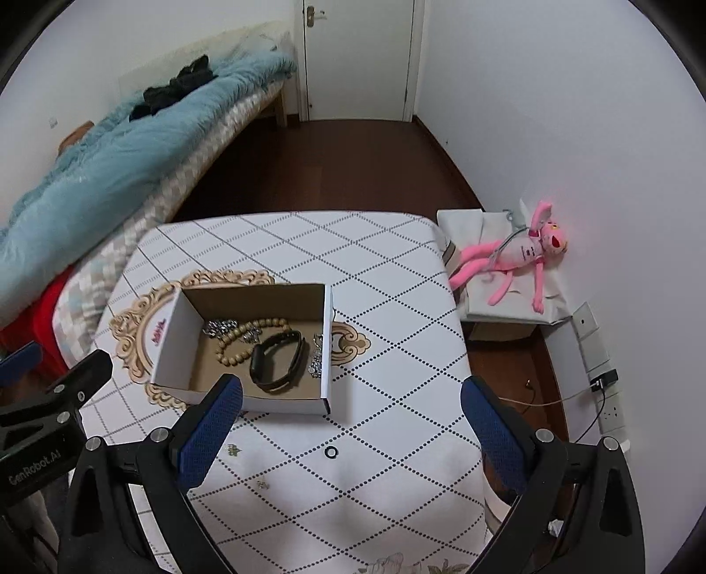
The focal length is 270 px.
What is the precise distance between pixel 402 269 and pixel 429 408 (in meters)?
0.194

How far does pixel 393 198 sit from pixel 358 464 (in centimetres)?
119.3

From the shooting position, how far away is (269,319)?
1.047 feet

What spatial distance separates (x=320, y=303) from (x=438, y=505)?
25.6cm

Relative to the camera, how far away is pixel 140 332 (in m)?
0.311

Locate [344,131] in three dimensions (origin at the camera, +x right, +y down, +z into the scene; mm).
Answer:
(-42, -1227, 1714)

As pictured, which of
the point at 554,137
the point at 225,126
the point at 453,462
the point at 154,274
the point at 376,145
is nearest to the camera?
the point at 453,462

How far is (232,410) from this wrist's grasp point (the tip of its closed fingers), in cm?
6.0

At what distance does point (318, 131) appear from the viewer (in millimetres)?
1714

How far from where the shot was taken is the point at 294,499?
21.3 cm

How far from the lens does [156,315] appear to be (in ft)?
1.078

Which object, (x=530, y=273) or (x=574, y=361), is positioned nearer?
(x=574, y=361)

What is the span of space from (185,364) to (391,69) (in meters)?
2.256

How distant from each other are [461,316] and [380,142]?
1.454 meters

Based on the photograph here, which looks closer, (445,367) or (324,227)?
(445,367)

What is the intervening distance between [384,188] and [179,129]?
0.976 metres

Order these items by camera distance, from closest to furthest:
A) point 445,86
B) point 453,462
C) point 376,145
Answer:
point 453,462 → point 445,86 → point 376,145

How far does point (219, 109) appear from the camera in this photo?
0.754 metres

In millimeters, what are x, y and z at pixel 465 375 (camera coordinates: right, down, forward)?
(135, 88, 291)

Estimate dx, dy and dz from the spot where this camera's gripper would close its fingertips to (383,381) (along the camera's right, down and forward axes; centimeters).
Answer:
(3.5, 5.3, 16.0)

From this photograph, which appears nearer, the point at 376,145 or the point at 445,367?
the point at 445,367

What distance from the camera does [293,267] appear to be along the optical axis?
1.244 ft

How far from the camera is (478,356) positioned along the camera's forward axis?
760 millimetres

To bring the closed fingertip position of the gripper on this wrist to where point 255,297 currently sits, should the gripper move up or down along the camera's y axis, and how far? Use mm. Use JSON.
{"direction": "up", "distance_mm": 39}

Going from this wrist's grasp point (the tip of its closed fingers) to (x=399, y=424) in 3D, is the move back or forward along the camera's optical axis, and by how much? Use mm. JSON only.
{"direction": "forward", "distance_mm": 132}

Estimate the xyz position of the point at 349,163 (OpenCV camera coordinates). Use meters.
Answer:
(-0.008, -0.777, 1.408)

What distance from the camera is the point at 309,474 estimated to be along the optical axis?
23.0 centimetres
